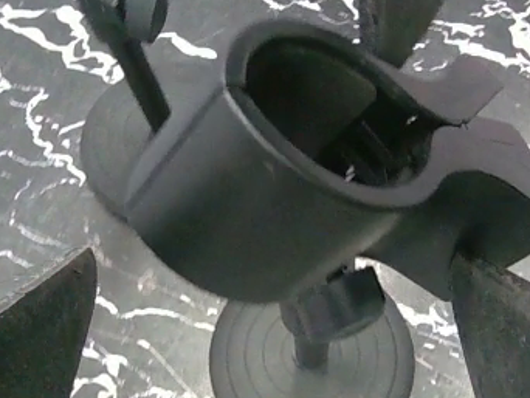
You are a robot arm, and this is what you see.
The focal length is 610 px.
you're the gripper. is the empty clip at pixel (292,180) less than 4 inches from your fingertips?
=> Yes
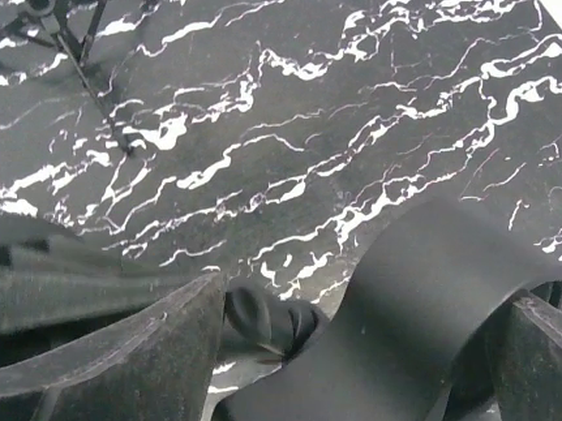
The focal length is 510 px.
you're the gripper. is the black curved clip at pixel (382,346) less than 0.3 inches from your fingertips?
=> No
